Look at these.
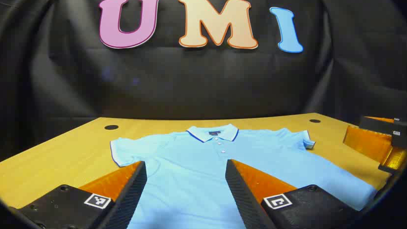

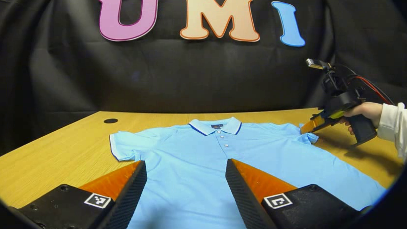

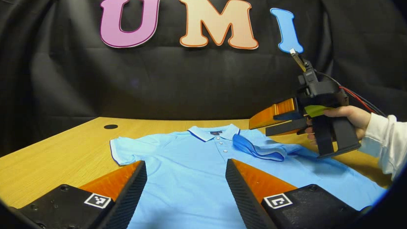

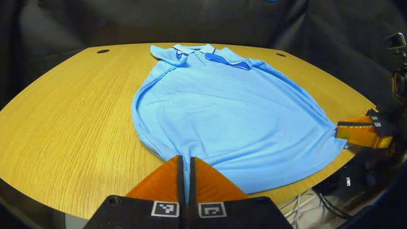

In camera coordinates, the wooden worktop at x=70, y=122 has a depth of 18 centimetres.
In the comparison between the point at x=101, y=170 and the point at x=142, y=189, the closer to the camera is the point at x=142, y=189.
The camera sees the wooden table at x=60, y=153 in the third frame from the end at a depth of 23 centimetres.
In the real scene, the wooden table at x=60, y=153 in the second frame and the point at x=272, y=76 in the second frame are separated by 78 centimetres, point to point.
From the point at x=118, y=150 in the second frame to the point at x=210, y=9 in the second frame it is 66 centimetres.
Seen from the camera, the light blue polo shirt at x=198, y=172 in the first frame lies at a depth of 27 centimetres.
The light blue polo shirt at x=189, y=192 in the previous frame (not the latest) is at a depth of 21 centimetres.
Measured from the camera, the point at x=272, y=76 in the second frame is 62 centimetres away.
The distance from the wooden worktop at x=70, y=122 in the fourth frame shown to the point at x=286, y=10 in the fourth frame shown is 109 centimetres.
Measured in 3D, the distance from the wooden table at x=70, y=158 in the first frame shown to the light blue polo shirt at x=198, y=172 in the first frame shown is 29 centimetres.
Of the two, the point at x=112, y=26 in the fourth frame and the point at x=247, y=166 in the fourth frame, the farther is the point at x=112, y=26 in the fourth frame.
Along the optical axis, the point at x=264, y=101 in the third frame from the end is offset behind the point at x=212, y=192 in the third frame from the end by 47 centimetres.
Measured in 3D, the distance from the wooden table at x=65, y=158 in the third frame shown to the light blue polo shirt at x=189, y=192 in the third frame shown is 27 centimetres.
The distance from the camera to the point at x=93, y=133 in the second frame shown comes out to 37 centimetres.
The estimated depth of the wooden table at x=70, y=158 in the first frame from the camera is 25 centimetres.
